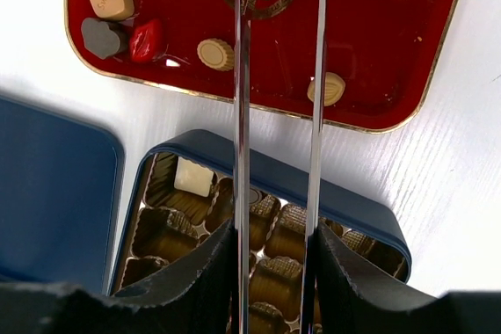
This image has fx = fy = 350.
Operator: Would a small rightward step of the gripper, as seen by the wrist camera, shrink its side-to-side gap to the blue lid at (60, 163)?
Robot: no
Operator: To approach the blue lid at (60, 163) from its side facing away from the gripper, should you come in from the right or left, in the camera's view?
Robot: left
